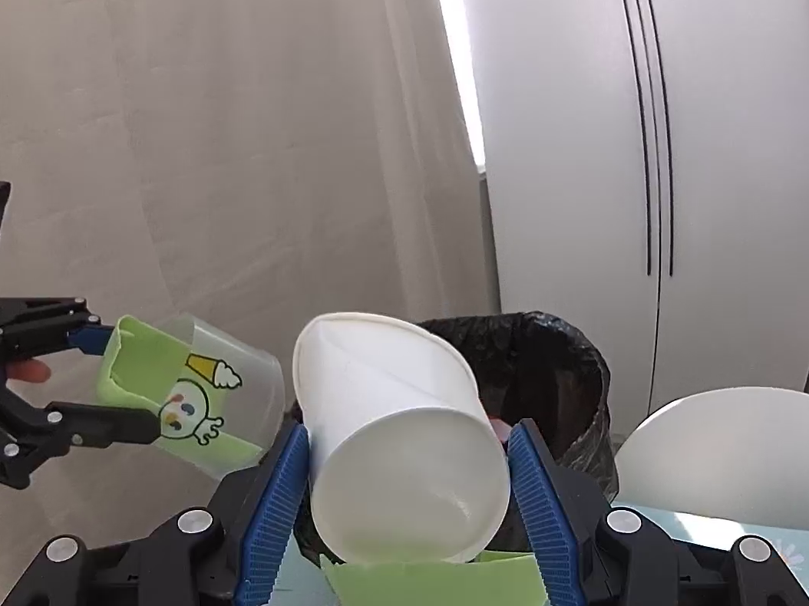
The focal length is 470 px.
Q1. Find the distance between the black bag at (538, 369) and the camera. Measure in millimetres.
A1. Roughly 403 millimetres from the viewpoint.

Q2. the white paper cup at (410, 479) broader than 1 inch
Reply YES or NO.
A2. YES

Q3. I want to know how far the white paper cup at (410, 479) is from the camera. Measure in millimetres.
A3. Roughly 111 millimetres.

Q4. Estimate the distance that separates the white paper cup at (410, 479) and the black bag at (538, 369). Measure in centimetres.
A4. About 31.5 centimetres.

